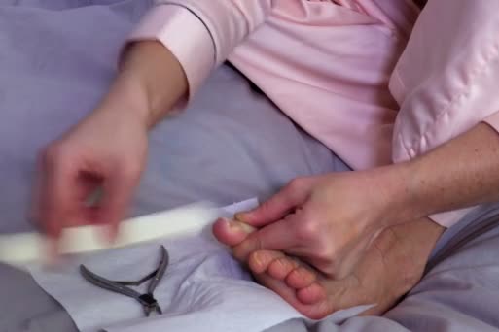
Operator: How far is the metal cuticle nipper from where the picture was taken?
Robot: Approx. 752mm
Operator: depth of the point at (124, 111)
Robot: Approx. 770mm
Operator: Along the viewing direction, how far away is the point at (15, 250)?
Robot: Approx. 726mm
Operator: Need depth of the point at (279, 3) from the camera.
Robot: Approx. 961mm
